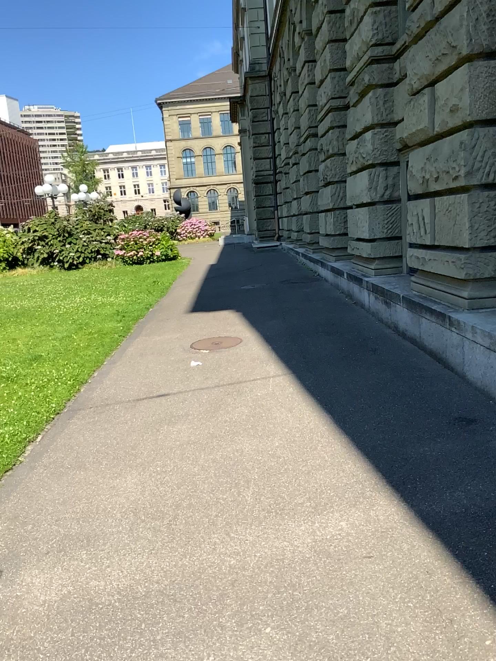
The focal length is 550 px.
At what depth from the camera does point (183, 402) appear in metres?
4.82

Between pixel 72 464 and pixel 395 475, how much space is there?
213 cm

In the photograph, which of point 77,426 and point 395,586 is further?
point 77,426

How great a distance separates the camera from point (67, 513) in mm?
3115

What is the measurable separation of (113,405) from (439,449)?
2839 mm

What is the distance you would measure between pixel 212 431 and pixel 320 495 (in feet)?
4.23

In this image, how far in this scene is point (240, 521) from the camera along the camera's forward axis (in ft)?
9.47

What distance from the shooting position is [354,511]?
286 centimetres

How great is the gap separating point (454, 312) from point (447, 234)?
695 mm

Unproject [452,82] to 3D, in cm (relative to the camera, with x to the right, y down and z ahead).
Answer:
(176, -206, 471)

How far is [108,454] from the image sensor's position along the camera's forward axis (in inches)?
153

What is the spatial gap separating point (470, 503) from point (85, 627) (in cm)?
189

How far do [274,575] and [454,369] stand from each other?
2961 millimetres

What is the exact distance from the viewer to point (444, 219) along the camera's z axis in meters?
4.93

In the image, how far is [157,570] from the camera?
2535mm

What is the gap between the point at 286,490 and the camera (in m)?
3.16

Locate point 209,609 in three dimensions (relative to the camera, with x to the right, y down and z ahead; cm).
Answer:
(-15, 117, 224)

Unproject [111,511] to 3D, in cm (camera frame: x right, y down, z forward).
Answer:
(-77, 106, 311)

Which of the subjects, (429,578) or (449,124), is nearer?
(429,578)

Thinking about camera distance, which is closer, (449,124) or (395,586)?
(395,586)

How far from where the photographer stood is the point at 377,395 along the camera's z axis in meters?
4.47
